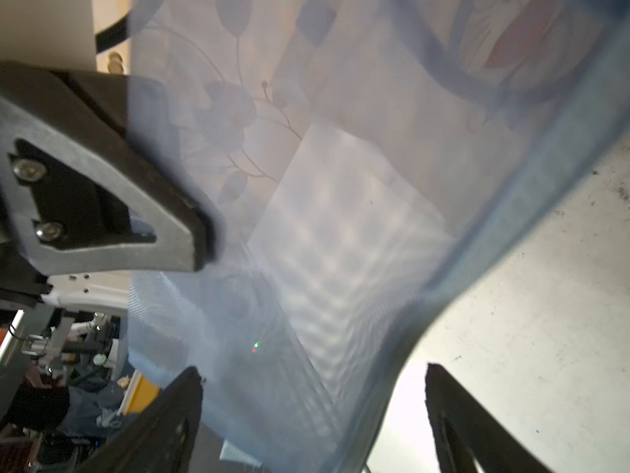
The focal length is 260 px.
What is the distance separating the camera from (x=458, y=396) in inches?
3.20

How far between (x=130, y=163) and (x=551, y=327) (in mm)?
327

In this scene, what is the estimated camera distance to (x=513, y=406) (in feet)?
0.793

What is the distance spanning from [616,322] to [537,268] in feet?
0.203

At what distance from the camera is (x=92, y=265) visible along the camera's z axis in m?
0.108

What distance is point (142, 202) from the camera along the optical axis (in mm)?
94

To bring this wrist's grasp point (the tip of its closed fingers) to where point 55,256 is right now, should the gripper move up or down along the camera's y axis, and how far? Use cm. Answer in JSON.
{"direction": "up", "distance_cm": 4.1}

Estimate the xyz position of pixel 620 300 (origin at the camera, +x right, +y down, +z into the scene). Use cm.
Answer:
(24.1, 4.7, 21.6)

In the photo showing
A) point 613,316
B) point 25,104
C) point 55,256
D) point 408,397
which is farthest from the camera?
point 408,397

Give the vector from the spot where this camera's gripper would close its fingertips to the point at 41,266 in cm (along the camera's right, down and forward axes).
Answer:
(-11.5, -3.7, 1.4)

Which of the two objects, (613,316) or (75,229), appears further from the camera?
(613,316)

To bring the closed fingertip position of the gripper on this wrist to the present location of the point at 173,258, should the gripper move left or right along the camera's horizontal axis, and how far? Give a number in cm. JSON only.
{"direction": "left", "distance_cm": 5.3}

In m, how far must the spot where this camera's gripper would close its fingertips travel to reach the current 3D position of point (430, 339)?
0.259

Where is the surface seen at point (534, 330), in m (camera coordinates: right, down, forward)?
(0.199, 0.080, 0.247)

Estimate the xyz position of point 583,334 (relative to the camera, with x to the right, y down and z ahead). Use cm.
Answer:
(22.1, 7.5, 22.4)

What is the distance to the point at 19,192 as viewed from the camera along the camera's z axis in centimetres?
9.8

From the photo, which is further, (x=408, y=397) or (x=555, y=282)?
(x=408, y=397)

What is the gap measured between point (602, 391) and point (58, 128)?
1.184ft

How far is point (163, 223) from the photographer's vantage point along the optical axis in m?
0.095

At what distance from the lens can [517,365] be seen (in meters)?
0.248

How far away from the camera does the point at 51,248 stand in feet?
0.350

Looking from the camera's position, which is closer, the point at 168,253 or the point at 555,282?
the point at 168,253

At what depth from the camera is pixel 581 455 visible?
0.206 metres

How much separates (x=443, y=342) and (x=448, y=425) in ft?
0.798

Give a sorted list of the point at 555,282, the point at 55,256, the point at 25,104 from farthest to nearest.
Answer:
the point at 555,282, the point at 55,256, the point at 25,104

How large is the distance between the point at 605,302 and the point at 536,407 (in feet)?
0.323

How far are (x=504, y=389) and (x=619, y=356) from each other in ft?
0.275
